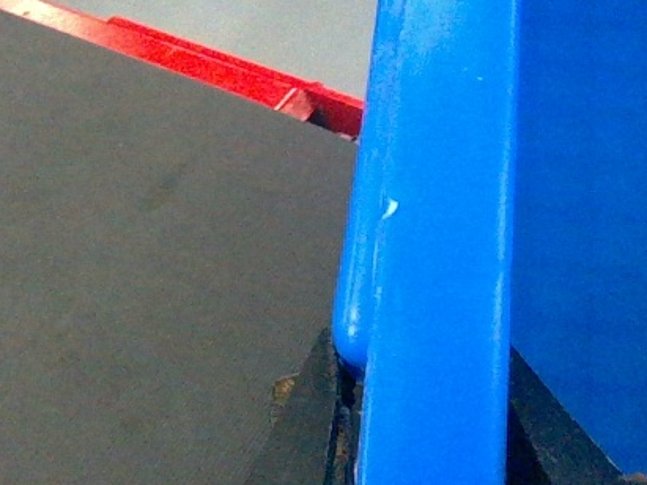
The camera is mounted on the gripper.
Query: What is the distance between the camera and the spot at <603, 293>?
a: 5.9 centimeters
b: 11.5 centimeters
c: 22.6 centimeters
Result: c
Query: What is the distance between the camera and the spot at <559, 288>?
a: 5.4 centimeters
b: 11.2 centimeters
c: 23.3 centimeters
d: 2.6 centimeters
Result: c
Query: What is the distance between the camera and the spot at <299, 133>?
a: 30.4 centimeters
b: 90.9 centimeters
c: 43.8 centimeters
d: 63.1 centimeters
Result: c
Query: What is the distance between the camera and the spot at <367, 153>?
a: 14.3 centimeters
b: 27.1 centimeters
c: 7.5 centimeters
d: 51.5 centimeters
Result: c
